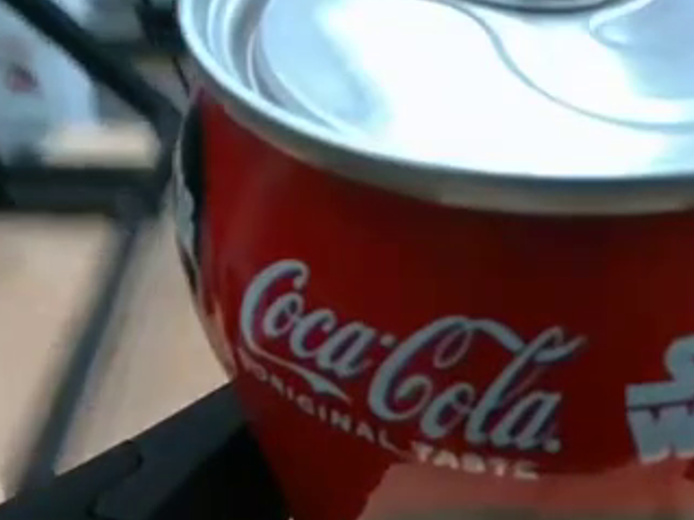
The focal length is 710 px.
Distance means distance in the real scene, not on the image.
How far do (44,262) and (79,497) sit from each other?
503 mm

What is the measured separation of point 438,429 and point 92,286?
485 mm

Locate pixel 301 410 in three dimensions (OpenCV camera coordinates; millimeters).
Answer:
(-4, 14, 66)

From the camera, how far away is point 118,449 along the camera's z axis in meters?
0.077

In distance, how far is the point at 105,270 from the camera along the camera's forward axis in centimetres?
52.5

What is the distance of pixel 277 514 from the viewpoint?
0.302ft

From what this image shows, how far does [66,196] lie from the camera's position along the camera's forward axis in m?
0.585

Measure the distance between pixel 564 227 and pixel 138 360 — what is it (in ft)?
1.400

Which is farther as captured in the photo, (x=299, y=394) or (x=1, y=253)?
(x=1, y=253)

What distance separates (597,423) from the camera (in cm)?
5.5

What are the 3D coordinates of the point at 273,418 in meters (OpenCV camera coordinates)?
(-0.007, 0.015, 0.070)

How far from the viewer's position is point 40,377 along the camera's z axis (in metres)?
0.436

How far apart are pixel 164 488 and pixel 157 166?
58.4 cm

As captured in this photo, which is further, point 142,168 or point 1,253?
point 142,168

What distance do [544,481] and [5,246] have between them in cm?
55.5

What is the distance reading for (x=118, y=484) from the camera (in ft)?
0.226

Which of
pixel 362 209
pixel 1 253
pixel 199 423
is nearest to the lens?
pixel 362 209

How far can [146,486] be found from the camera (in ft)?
0.223

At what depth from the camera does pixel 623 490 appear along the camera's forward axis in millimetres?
57

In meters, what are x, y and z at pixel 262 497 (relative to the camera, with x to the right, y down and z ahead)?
(-0.010, 0.029, 0.088)

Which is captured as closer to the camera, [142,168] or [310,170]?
[310,170]

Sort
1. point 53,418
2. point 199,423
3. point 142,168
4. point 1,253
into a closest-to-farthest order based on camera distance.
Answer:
point 199,423
point 53,418
point 1,253
point 142,168

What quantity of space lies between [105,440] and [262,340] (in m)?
0.363
